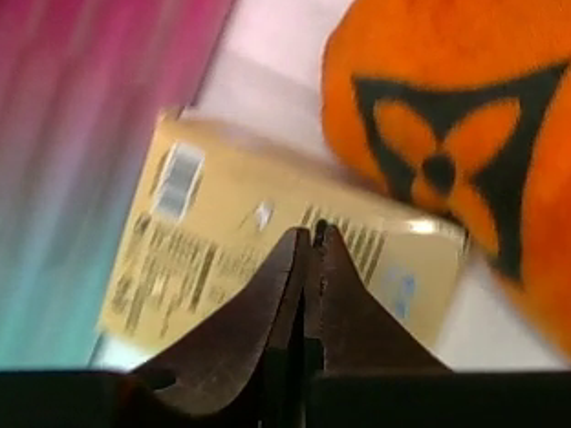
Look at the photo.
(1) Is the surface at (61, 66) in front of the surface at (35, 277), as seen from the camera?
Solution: yep
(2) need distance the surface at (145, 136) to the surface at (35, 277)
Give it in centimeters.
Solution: approx 5.1 cm
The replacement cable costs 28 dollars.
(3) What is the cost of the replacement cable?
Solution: 28 dollars
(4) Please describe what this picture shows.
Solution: The picture shows a dark gripper in front of a tan box with a barcode and printed text, beside an orange object with a black pattern and a ribbed object that fades from pink to teal.
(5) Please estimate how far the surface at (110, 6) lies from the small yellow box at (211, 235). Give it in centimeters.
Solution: Best guess: 6.3 cm.
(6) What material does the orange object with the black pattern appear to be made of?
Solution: Soft, plush-like fabric
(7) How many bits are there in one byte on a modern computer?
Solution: Eight bits
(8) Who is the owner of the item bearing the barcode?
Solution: The photo cannot tell.
